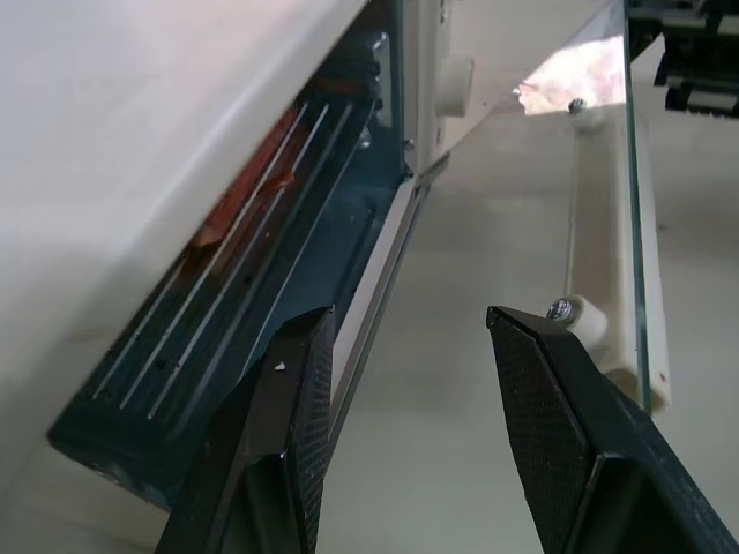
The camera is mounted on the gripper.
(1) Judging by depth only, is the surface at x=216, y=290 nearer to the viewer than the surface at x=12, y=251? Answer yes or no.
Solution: no
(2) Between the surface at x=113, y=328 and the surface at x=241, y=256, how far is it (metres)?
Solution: ~0.154 meters
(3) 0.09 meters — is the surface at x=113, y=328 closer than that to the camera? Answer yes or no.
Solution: yes
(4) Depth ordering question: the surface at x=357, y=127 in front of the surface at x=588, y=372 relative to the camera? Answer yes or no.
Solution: no
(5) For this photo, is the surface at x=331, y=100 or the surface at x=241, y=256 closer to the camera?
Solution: the surface at x=241, y=256
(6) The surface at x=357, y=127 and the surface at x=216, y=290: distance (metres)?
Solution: ~0.125 meters
